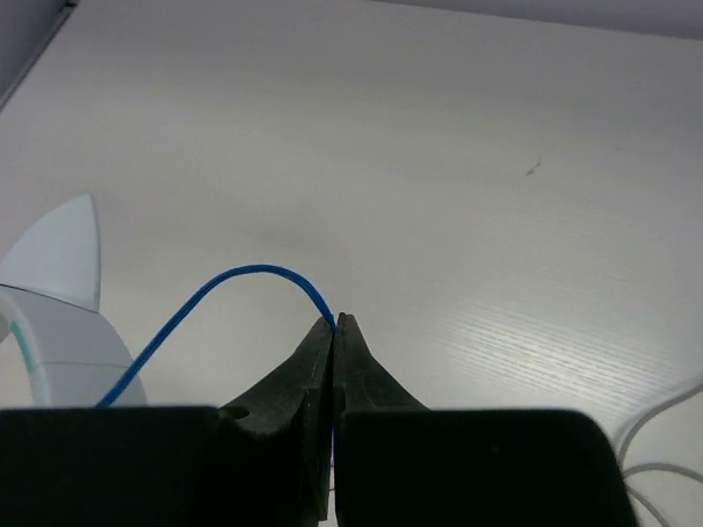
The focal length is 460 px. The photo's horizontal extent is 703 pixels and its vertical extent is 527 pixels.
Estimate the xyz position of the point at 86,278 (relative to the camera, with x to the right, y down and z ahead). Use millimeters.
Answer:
(-92, 5, 159)

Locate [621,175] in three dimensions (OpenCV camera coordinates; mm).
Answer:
(245, -80, 412)

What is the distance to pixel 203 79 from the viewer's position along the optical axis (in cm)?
54.4

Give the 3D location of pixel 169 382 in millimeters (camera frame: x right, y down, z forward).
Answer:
(-162, 107, 409)

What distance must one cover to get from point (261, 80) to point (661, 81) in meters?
0.416

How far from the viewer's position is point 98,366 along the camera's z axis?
0.435ft

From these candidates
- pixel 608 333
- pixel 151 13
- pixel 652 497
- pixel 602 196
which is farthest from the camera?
pixel 151 13

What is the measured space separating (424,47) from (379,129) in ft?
0.390

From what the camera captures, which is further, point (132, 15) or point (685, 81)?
point (132, 15)

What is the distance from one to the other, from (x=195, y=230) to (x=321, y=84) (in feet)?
0.699

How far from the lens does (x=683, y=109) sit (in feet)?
1.399

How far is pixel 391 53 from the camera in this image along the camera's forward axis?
0.512 meters

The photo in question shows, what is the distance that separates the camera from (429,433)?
0.105ft

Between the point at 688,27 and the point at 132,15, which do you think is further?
the point at 132,15

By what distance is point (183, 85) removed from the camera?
54.6 cm

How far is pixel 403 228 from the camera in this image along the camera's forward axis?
0.428 metres

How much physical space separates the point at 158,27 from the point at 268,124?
0.243 m

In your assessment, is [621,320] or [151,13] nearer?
[621,320]

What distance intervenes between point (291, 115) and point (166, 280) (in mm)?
219

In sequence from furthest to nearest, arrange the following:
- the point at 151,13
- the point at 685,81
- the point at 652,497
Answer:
the point at 151,13 > the point at 685,81 > the point at 652,497

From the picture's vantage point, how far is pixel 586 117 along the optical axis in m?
0.440

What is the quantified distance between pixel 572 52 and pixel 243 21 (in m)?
0.388

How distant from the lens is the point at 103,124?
544mm
